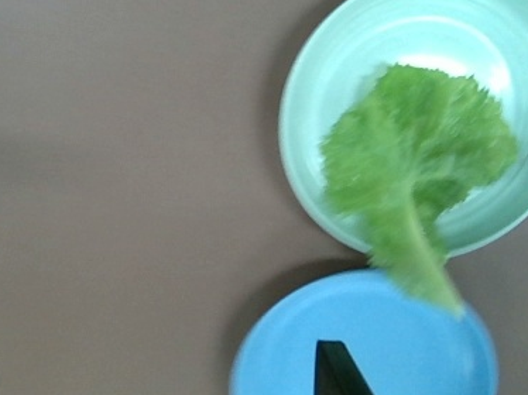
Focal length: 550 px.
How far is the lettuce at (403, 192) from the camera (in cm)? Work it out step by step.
Real span ~ 13.9 cm
Opposite edges: (378, 265), (446, 74)
Span in the image = sqrt((446 - 378)**2 + (265 - 74)**2) = 203 px
Depth = focal length * real span / span in the image = 550 * 13.9 / 203 = 37.7 cm
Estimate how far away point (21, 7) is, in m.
0.381
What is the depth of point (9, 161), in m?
0.408
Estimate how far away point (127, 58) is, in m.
0.387
